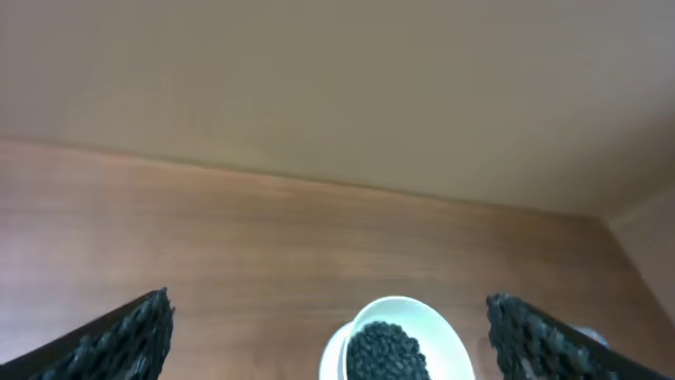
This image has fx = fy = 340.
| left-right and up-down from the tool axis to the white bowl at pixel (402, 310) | right 8.2 cm, down 25.6 cm |
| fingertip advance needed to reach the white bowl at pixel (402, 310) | 25.3 cm |
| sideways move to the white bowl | right 8.2 cm |
